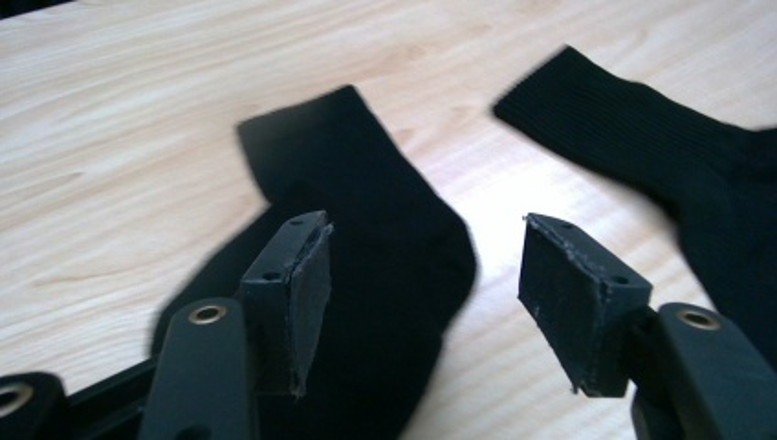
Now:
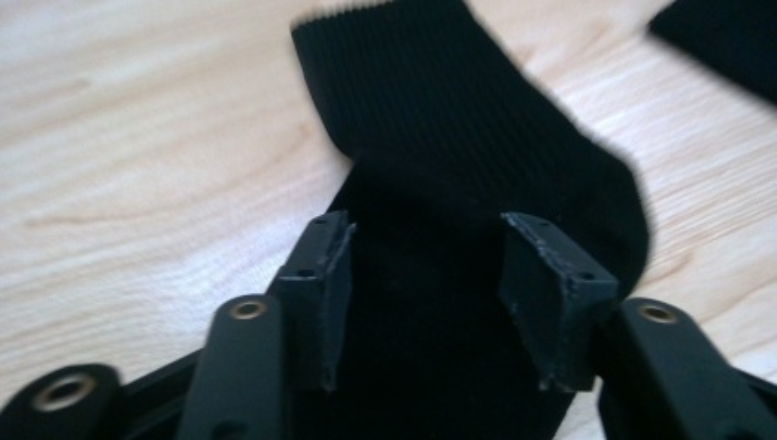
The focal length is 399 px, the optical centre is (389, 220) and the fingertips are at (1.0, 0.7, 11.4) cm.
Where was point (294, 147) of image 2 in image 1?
[239, 212]
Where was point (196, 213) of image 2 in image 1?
[166, 266]
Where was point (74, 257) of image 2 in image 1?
[73, 305]
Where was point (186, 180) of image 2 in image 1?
[158, 242]
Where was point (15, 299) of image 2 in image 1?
[26, 341]
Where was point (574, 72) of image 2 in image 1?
[442, 144]
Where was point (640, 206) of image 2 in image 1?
[471, 248]
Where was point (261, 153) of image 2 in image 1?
[214, 218]
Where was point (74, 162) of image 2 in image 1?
[70, 235]
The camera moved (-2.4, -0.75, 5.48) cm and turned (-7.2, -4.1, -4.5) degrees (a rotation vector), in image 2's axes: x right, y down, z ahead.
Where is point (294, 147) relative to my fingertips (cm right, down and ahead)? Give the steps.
In image 1: (239, 212)
Lens distortion: small
Corrected for the turn = (239, 212) rotated by (7.2, 4.1, 4.5) degrees = (272, 152)
Shift in x = 272 - 294 = -22 px
Pixels from centre = 272 - 389 = -117 px
Depth = (focal length * move right - pixels from centre * move ahead) / shift = (399 * (-2.4) - (-117) * 5.48) / (-22) = (-957.6 - (-641.16)) / (-22) = -316.44 / (-22) = 14.4 cm
Right of the camera = (x - centre x) * depth / focal length = (294 - 389) * 14.4 / 399 = -3.4 cm
Down from the camera = (y - centre y) * depth / focal length = (147 - 220) * 14.4 / 399 = -2.6 cm
Offset = (right, down, depth) - fingertips = (-3.4, -2.6, 14.4) - (1.0, 0.7, 11.4) = (-4.4, -3.3, 3.0) cm
Between the fingers? no
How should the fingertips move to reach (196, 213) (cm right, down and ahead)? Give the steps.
In image 1: (166, 266)
Lens distortion: small
Corrected for the turn = (166, 266) rotated by (7.2, 4.1, 4.5) degrees = (202, 199)
Shift in y = 199 - 213 = -14 px
Pixels from centre = 199 - 220 = -21 px
Depth = (focal length * move down - pixels from centre * move ahead) / shift = (399 * (-0.75) - (-21) * 5.48) / (-14) = (-299.25 - (-115.08)) / (-14) = -184.17 / (-14) = 13.2 cm
Right of the camera = (x - centre x) * depth / focal length = (196 - 389) * 13.2 / 399 = -6.4 cm
Down from the camera = (y - centre y) * depth / focal length = (213 - 220) * 13.2 / 399 = -0.2 cm
Offset = (right, down, depth) - fingertips = (-6.4, -0.2, 13.2) - (1.0, 0.7, 11.4) = (-7.4, -0.9, 1.8) cm
Between the fingers? no
